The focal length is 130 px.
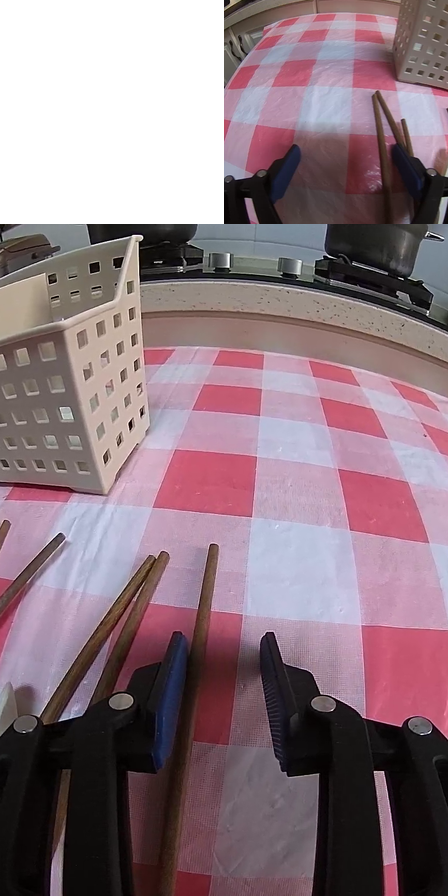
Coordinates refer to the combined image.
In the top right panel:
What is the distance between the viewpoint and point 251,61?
21.8 cm

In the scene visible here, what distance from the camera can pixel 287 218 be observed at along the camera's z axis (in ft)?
0.291

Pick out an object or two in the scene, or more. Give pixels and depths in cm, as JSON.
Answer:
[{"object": "cream perforated basket", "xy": [443, 41], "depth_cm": 8.8}, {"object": "red-and-white checked table", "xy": [308, 73], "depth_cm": 17.7}]

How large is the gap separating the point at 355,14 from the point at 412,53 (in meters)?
0.282

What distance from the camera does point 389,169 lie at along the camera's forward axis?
0.349ft

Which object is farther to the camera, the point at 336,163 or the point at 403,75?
the point at 403,75

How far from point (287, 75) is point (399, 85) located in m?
0.155

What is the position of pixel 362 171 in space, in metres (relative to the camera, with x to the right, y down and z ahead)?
(0.023, 0.054, 0.109)

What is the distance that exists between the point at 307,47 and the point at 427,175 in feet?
0.800

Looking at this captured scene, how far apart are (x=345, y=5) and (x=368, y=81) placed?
29.5 centimetres

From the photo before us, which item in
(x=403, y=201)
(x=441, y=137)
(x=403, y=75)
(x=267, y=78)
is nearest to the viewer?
(x=403, y=201)

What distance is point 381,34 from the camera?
230 millimetres

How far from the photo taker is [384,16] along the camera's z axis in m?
0.295

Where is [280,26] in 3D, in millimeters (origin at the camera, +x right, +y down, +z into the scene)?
(-164, -242, 299)

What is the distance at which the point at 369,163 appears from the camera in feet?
0.367

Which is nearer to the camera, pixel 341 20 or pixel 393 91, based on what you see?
pixel 393 91

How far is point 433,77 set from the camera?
5.29 inches

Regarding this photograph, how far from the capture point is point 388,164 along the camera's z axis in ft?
0.359
